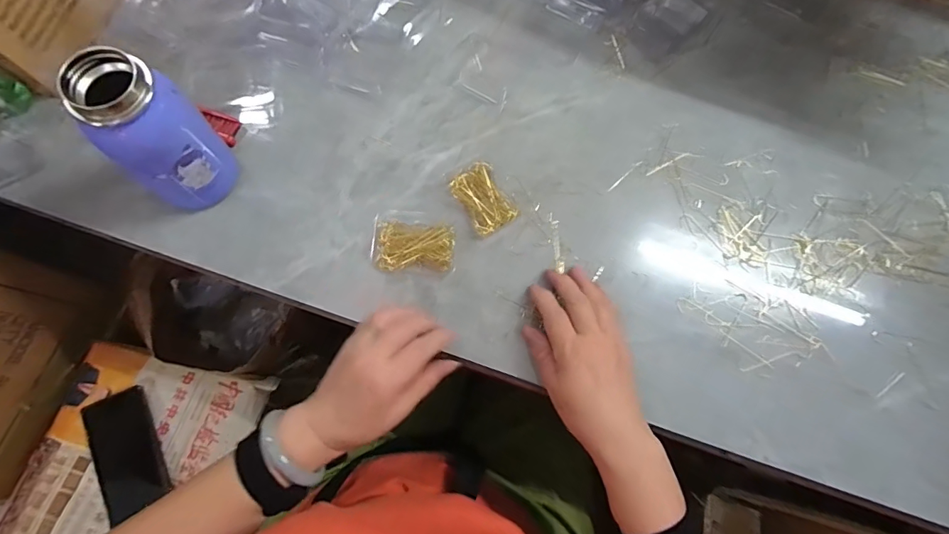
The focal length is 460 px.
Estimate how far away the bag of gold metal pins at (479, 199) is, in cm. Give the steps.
Edge pixels: (464, 170), (500, 228)
Physical size ≈ 6.7 cm
Apparent size = √((500 − 464)² + (228 − 170)²) = 68 px
Distance = focal length × physical size / apparent size = 460 × 6.7 / 68 = 45.3 cm
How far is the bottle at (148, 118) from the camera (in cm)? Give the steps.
Edge pixels: (66, 59), (230, 192)
Physical size ≈ 17.8 cm
Apparent size = √((230 − 66)² + (192 − 59)²) = 211 px
Distance = focal length × physical size / apparent size = 460 × 17.8 / 211 = 38.8 cm
